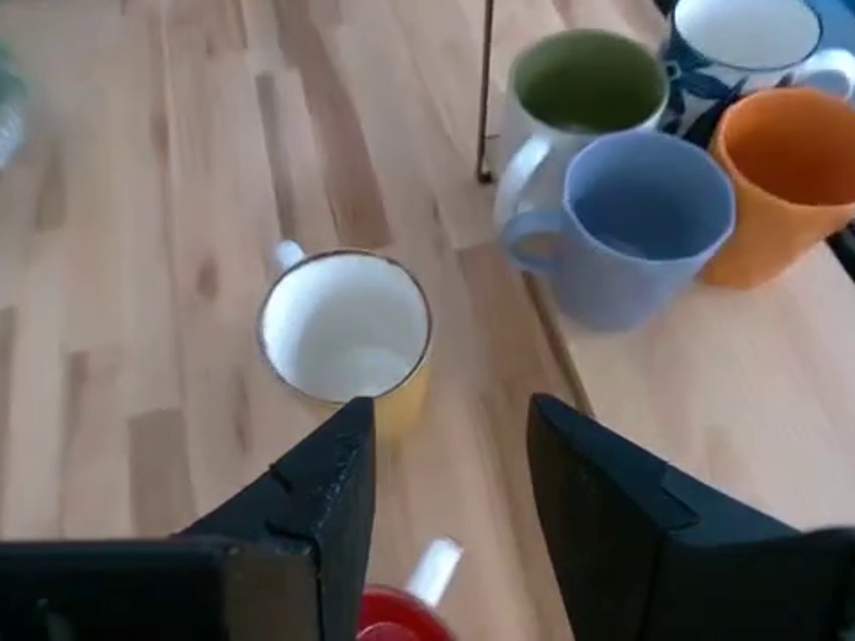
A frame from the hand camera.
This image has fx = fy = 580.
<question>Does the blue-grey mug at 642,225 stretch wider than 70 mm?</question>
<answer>Yes.</answer>
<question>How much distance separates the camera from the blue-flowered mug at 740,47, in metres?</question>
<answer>Estimated at 0.33 m.</answer>
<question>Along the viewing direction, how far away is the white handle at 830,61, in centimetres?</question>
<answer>It's about 33 cm away.</answer>
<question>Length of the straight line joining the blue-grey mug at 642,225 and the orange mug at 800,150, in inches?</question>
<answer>They're about 4 in apart.</answer>
